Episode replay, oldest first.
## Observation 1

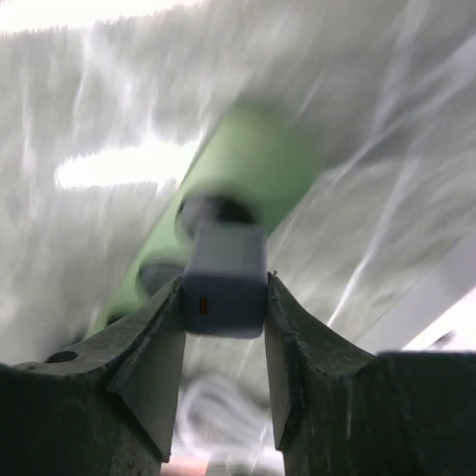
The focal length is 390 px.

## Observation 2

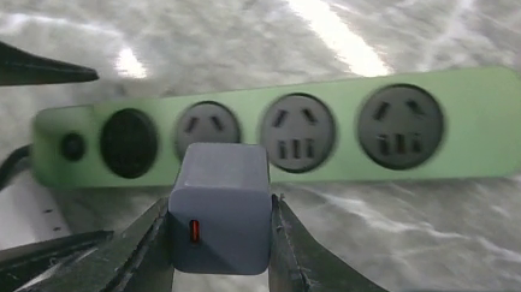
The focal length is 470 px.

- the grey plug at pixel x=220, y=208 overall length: 4.0 centimeters
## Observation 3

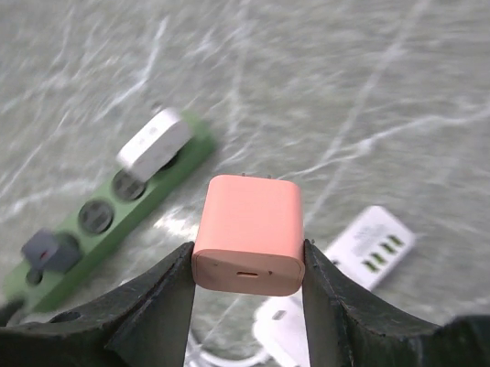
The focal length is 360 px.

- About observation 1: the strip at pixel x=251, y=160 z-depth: 18.9 centimeters
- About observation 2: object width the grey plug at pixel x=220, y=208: 2.8 centimeters
